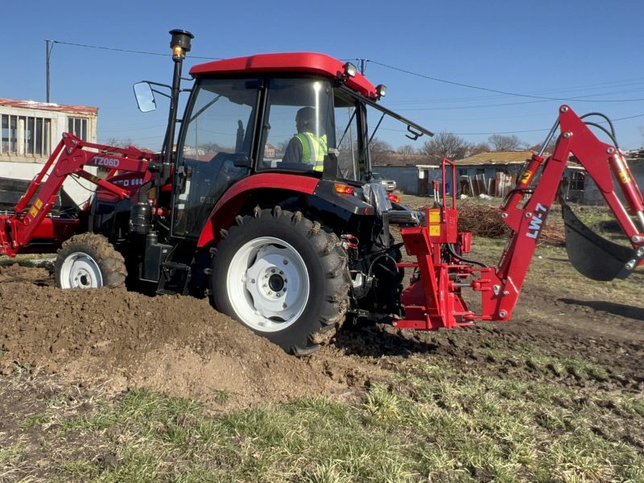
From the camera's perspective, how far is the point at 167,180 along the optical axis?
578cm

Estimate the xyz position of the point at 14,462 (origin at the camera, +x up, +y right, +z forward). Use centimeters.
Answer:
(-110, -153, 291)

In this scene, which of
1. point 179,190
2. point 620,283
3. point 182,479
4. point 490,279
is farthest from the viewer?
point 620,283

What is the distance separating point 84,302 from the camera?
16.1 ft

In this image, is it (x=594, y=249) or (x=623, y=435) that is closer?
(x=623, y=435)

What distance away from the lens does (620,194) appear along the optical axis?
14.8 feet

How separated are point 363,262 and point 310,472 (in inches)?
93.1

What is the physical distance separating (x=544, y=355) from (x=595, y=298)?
356 cm

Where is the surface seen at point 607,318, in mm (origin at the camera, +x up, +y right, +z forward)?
(-949, 3524, 7242)

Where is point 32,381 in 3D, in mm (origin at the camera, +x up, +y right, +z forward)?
(-947, -1961, 3975)

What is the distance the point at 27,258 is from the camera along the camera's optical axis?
9625 mm

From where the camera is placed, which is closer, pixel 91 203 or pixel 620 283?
pixel 91 203

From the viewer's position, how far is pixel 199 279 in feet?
17.8

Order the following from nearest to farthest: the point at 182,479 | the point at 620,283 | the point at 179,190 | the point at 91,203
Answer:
the point at 182,479
the point at 179,190
the point at 91,203
the point at 620,283

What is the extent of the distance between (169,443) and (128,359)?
1.16 metres

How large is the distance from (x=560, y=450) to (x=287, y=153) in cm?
305

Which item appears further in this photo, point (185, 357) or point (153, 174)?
point (153, 174)

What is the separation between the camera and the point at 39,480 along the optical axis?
2.75m

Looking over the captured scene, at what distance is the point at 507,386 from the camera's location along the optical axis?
14.3ft

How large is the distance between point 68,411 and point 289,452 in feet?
4.63

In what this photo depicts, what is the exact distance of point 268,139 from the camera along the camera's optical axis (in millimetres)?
5094

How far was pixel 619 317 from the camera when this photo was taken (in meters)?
7.30

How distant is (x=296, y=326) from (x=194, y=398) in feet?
3.42
